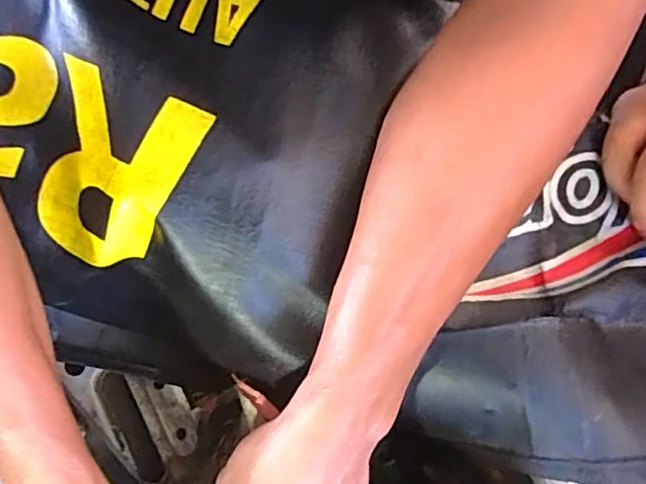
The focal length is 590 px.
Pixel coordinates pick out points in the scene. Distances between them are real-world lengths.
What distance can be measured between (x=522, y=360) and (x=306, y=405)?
123 millimetres

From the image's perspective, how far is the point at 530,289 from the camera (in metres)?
0.37

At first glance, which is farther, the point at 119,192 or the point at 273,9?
the point at 273,9

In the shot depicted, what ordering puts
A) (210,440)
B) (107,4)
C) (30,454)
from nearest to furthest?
(30,454), (107,4), (210,440)

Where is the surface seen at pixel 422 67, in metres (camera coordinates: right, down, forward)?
(0.047, -0.086, 0.331)

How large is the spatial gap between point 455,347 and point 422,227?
8.3 centimetres

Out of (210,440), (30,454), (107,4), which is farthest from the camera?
(210,440)

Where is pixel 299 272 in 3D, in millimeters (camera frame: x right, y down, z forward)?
(-15, 19, 341)

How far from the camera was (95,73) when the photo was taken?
1.075 ft

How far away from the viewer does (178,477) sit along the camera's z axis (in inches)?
17.53

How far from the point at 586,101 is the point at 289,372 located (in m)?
0.21

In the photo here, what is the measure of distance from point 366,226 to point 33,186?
0.673 ft

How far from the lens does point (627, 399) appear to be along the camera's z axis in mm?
338

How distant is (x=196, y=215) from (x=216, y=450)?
8.19 inches

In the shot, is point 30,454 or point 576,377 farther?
point 576,377

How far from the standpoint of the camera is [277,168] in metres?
0.33

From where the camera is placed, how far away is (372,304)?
0.31 metres

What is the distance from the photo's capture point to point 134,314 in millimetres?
403

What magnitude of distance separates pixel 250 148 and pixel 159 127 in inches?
1.97

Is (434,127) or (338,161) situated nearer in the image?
(434,127)

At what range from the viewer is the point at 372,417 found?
0.31m

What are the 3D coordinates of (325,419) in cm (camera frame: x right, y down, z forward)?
(0.1, 9.3, 30.1)

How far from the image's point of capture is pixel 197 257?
0.34 meters
